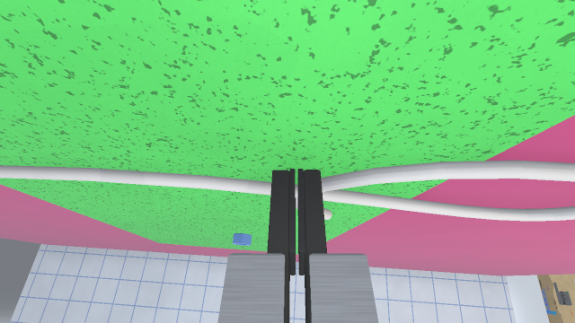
Which way is the nut, left or right of the gripper jaws?
A) right
B) left
=> B)
From the tips of the fingers, how far forward along the approach axis is the nut?
A) 4 centimetres
B) 10 centimetres
C) 14 centimetres
D) 6 centimetres
=> D)
How much lateral travel brings the tool tip in line with the point at 219,222?
A) left: 6 centimetres
B) right: 6 centimetres
=> A)
Would you say the point at 372,240 is less than 32 centimetres from the gripper's fingertips?
A) Yes
B) No
=> A)
How far is the point at 180,200 in front of your fingers, counting only the direction they point?
A) 2 centimetres
B) 3 centimetres
=> B)
What left-right shift would put the TCP in line with the point at 180,200?
A) right: 7 centimetres
B) left: 7 centimetres
=> B)
